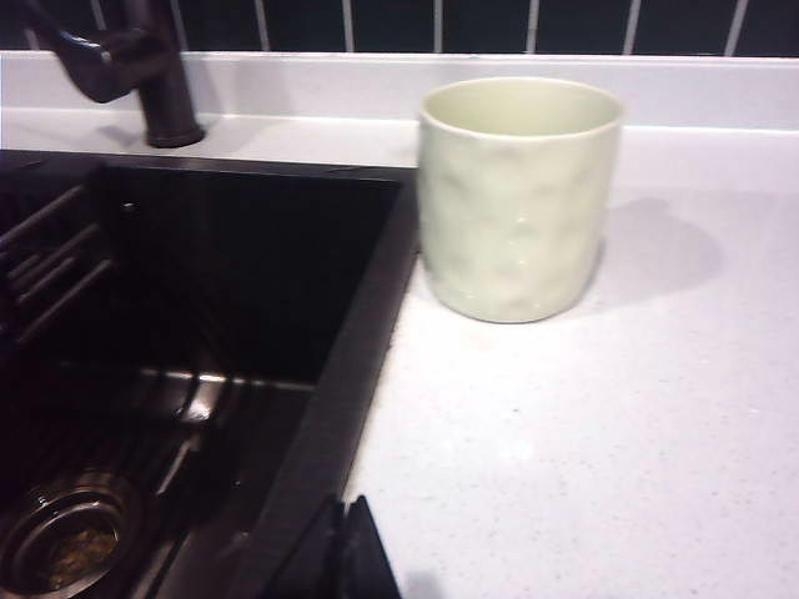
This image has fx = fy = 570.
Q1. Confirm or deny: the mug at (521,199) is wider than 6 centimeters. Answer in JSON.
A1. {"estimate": true}

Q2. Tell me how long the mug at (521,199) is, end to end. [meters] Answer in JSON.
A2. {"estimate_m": 0.12}

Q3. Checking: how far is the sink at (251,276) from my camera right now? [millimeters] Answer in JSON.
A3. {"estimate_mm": 454}

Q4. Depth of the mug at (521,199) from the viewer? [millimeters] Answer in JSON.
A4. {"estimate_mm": 231}

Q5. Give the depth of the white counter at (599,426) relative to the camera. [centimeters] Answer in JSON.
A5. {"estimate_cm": 22}

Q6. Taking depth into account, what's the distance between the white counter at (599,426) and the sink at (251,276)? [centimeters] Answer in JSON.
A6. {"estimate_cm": 31}

